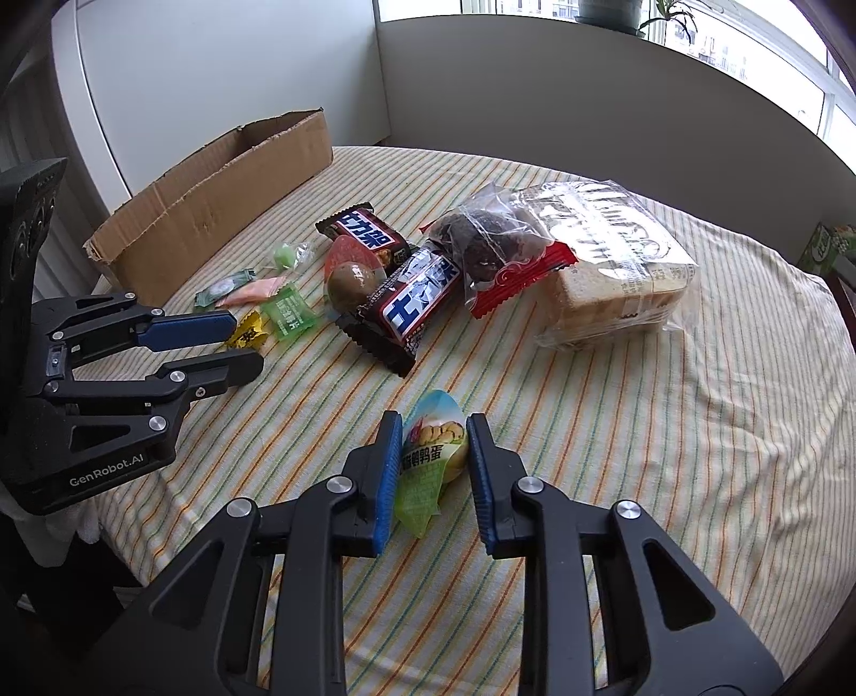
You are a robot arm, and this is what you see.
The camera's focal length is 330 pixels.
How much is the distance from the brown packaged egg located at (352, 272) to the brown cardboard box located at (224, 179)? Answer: 6.2 inches.
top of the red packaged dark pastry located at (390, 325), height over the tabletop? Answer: 0.8 inches.
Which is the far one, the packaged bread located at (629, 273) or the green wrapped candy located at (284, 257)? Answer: The green wrapped candy.
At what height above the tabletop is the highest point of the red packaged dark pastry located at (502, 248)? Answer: 1.6 inches.
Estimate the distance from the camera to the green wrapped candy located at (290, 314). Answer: 6.7 inches.
